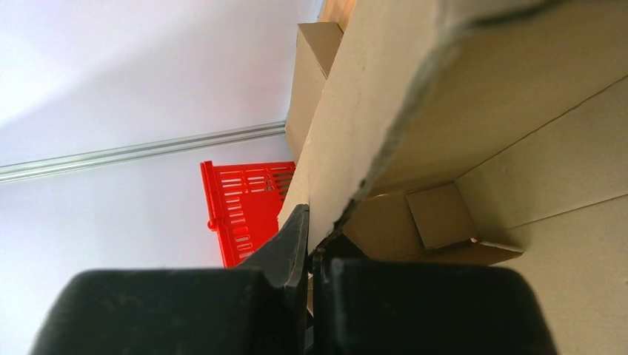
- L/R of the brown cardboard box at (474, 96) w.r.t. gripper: right
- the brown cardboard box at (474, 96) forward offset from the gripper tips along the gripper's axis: 3 centimetres
